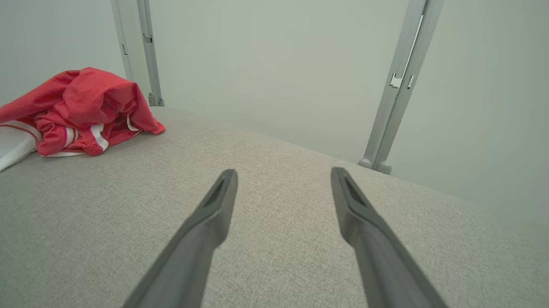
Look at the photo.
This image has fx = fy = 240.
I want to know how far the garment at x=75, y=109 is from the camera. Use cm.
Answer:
Roughly 34.1 cm
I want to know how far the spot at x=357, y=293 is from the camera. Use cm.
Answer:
Roughly 20.9 cm
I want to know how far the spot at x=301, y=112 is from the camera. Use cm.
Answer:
Roughly 75.1 cm
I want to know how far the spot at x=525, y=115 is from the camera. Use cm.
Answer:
Roughly 49.9 cm
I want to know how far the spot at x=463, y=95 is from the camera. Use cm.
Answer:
Roughly 54.4 cm
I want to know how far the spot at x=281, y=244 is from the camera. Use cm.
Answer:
Roughly 24.7 cm
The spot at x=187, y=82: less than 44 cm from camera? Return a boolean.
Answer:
False
